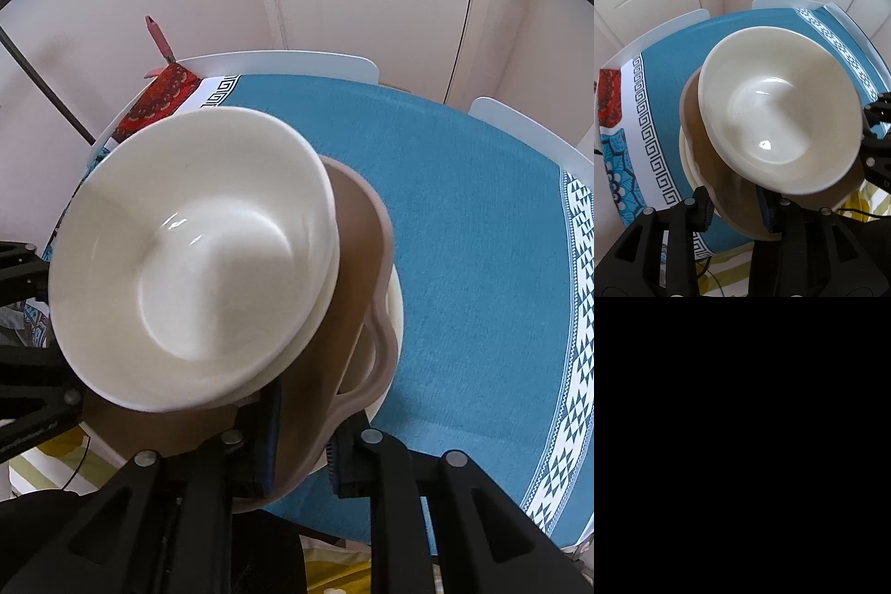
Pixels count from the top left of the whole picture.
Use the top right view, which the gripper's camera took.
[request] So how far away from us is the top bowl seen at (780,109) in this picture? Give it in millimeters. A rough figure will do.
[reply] 139mm
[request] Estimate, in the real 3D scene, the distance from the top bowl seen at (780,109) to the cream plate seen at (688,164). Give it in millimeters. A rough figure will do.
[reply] 115mm
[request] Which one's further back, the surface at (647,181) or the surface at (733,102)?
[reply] the surface at (647,181)
